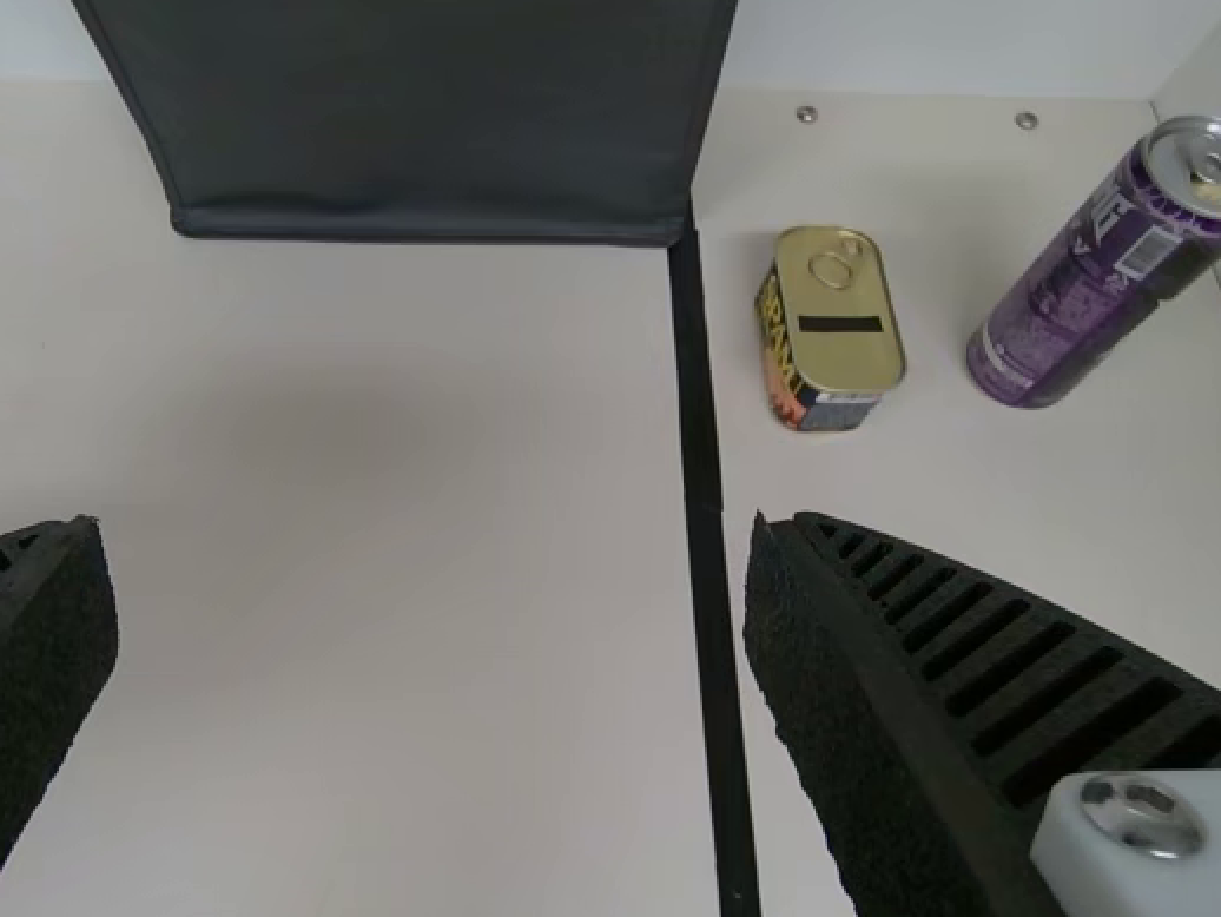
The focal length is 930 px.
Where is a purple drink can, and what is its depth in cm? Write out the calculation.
Location: (1167, 213)
Edge pixels: (1075, 216), (1154, 307)
Apparent span = sqrt((1154 - 1075)^2 + (307 - 216)^2) = 121 px
Actual span: about 5.2 cm
Depth = focal length * actual span / apparent span = 930 * 5.2 / 121 = 40.0 cm
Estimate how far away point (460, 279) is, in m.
0.527
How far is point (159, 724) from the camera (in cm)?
42.3
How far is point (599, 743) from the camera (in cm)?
42.2
